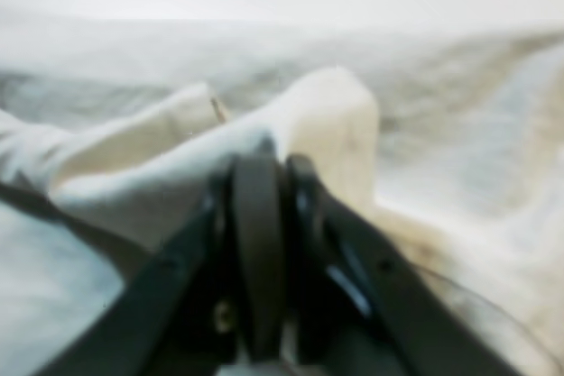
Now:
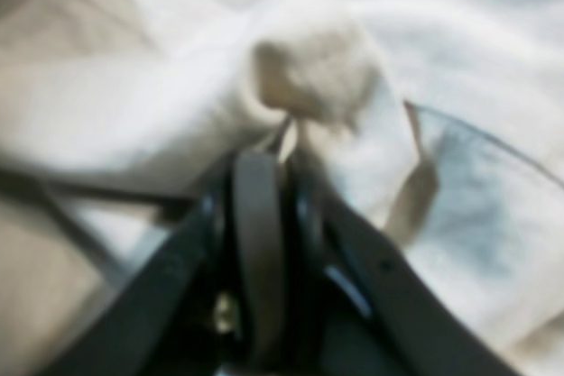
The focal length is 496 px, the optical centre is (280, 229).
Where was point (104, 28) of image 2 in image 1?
hidden
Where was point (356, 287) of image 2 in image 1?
on the gripper
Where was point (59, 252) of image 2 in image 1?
hidden
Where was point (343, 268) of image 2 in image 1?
on the gripper
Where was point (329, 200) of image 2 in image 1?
on the gripper
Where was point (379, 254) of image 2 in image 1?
on the gripper
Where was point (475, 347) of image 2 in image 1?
on the gripper
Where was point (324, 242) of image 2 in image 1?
on the gripper
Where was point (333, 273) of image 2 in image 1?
on the gripper
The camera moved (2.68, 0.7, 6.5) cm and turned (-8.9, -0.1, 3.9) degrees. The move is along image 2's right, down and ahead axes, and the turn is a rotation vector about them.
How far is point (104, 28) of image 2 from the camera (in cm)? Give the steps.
Match in image 1: hidden, so can't triangulate
Depth by eye ≈ 13.3 cm
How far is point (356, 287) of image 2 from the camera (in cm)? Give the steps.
Match in image 1: it moves with the camera, so can't triangulate
Depth by eye ≈ 8.1 cm
